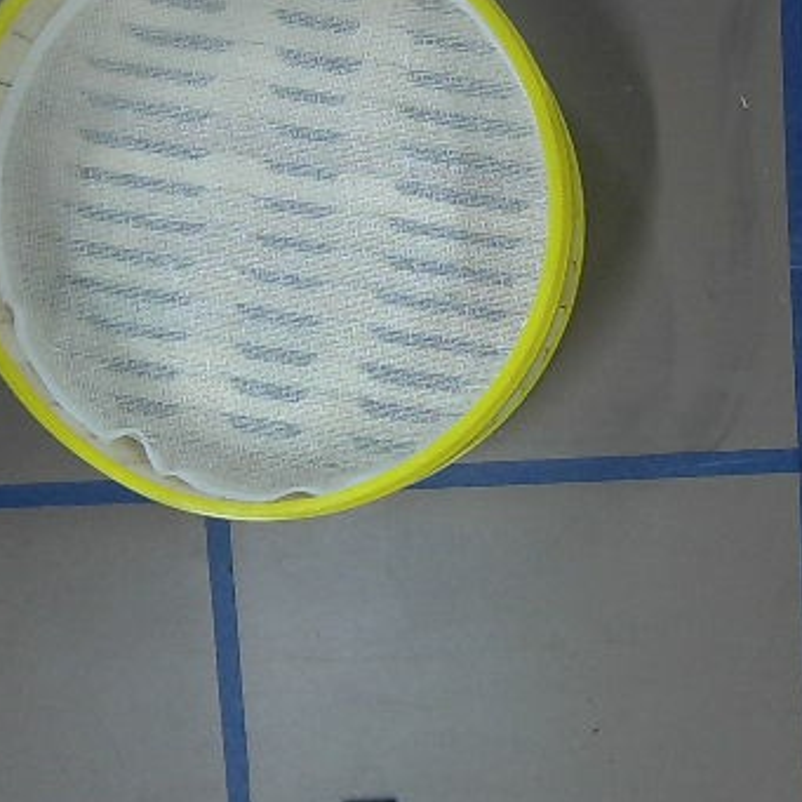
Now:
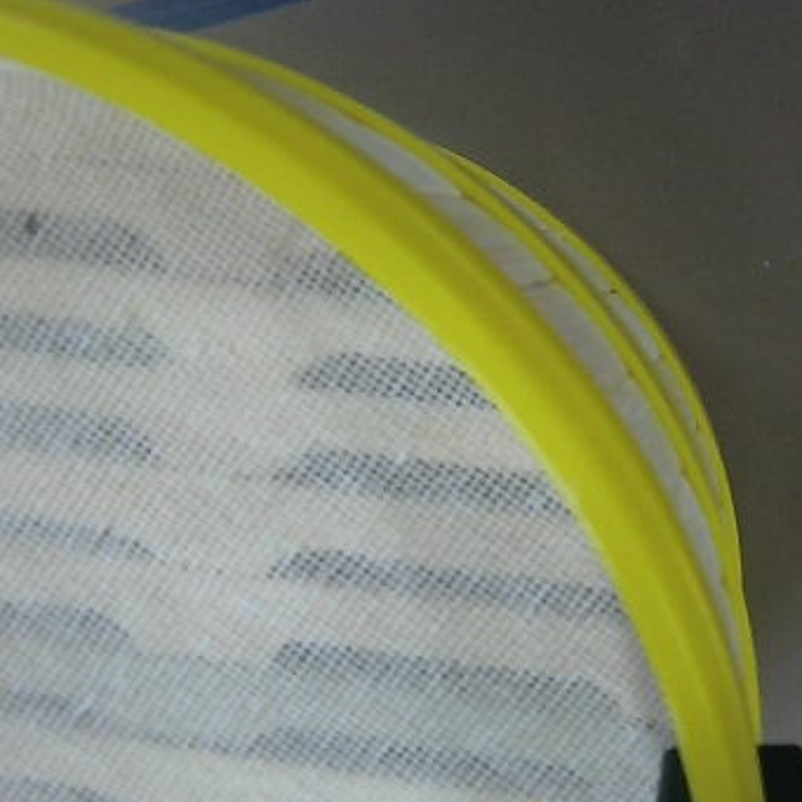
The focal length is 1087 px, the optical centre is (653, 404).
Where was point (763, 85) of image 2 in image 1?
out of view
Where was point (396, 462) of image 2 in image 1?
[423, 74]
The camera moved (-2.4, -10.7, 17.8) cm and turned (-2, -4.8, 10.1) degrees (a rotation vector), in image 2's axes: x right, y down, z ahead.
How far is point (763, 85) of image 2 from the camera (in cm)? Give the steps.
Same point in image 1: out of view, so can't triangulate
Depth ≈ 24.2 cm
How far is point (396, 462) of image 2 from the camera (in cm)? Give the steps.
Same point in image 1: (423, 74)
Lens distortion: small
Without the rotation = (423, 74) rotated by (2, 4.8, -10.1) degrees = (457, 75)
Parallax in y = 75 − 462 = -387 px
Pixels from centre = 75 − 404 = -329 px
Depth = (focal length × move down − pixels from centre × move ahead) ÷ parallax = (1087 × (-10.7) − (-329) × 17.8) ÷ (-387) = (-11630.9 − (-5856.2)) ÷ (-387) = -5774.7 ÷ (-387) = 14.9 cm
